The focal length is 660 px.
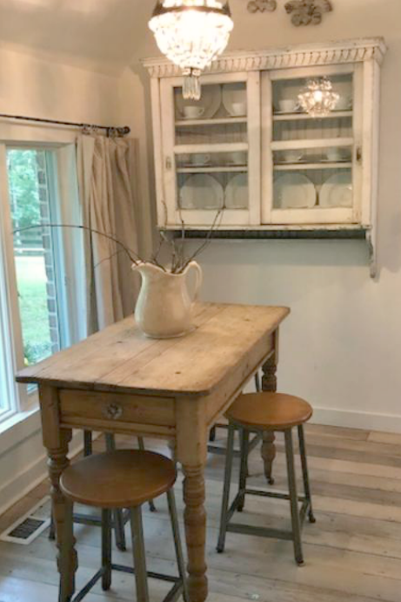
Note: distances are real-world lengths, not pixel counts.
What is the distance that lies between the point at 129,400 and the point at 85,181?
1.79m

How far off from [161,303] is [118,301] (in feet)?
4.53

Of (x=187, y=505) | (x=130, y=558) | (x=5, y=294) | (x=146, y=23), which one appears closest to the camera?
(x=187, y=505)

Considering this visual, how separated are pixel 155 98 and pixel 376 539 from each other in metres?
2.48

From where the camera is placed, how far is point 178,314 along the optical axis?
2.46 m

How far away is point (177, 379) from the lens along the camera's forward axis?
6.58 feet

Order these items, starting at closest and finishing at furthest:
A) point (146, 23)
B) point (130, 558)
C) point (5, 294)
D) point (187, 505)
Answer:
point (187, 505) < point (130, 558) < point (5, 294) < point (146, 23)

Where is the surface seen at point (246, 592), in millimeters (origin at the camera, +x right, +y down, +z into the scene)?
(170, 1072, 2392)

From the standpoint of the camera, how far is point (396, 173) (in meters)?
3.54

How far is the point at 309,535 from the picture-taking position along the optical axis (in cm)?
275

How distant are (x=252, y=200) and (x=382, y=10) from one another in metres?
1.14

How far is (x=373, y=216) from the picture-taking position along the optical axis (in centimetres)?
344

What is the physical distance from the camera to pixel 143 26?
3.71 m

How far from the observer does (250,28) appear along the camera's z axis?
11.9 feet

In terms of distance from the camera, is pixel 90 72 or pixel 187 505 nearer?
pixel 187 505

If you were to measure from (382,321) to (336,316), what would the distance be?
26 centimetres

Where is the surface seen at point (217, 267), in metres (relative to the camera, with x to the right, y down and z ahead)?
(0.10, -0.20, 4.00)

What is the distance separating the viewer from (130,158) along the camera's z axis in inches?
154

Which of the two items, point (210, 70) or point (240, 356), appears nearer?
point (240, 356)

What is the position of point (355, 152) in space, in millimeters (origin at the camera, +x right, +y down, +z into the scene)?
(784, -749, 3361)

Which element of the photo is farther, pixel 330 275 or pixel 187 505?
pixel 330 275

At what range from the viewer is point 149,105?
3.97 meters

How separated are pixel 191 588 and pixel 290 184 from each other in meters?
2.20
